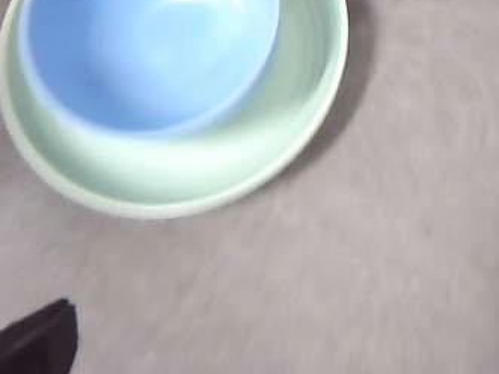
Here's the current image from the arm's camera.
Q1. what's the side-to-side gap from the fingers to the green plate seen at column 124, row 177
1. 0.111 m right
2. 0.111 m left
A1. 2

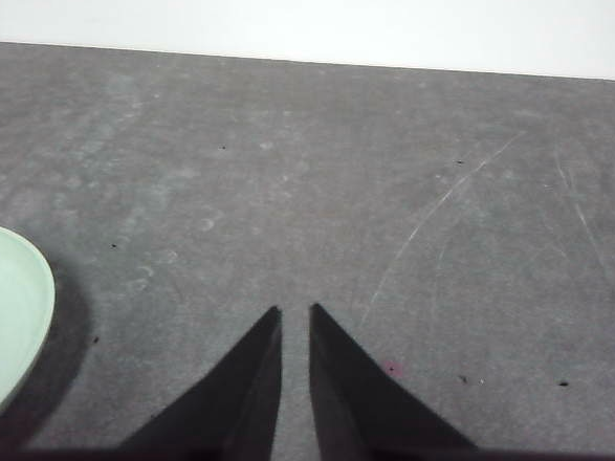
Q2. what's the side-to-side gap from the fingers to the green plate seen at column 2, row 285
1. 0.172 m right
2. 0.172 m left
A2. 2

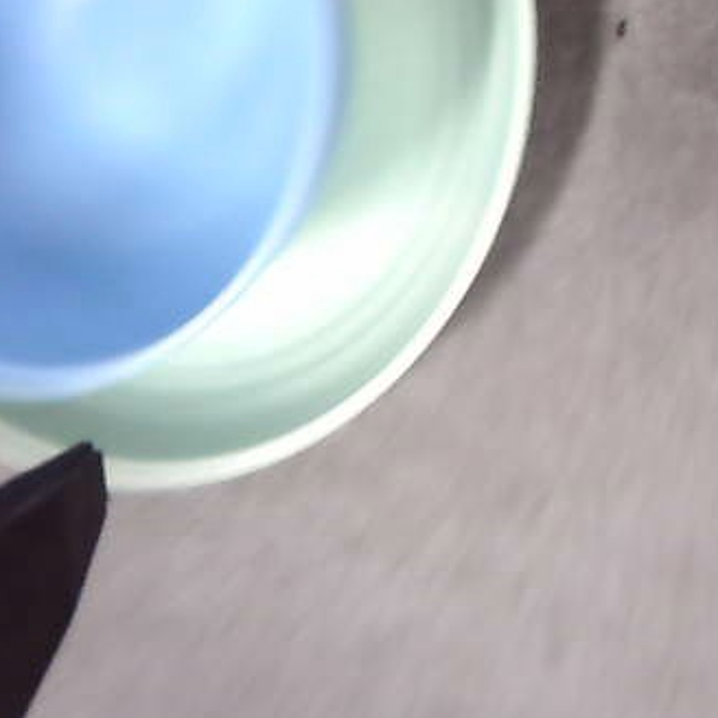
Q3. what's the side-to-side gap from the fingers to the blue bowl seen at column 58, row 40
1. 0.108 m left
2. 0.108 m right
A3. 1

